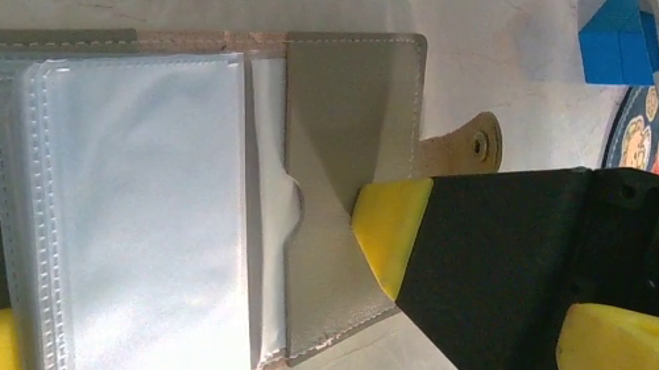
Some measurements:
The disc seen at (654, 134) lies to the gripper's right.
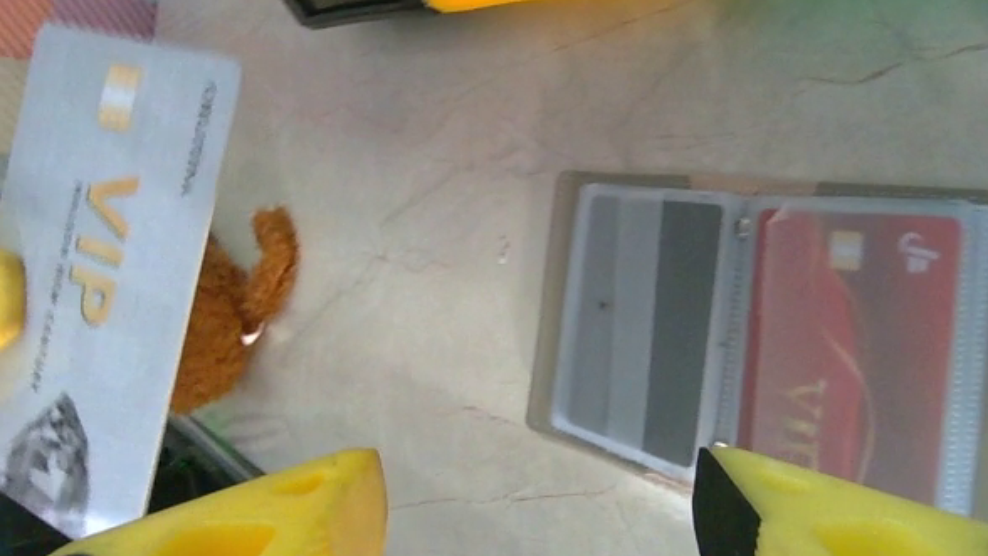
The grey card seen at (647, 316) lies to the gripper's right.
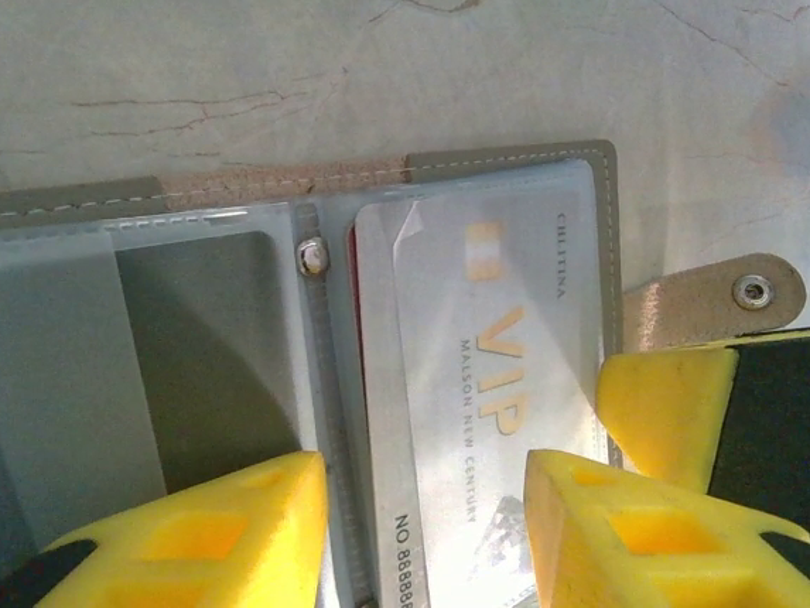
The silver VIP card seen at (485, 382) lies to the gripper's right.
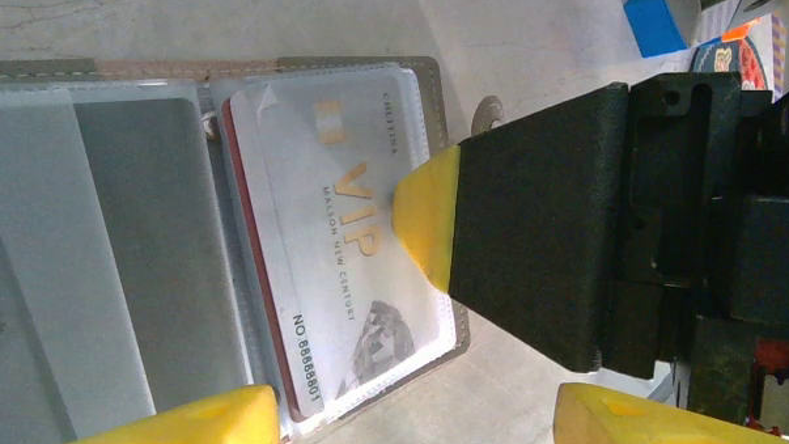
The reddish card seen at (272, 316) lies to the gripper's left.
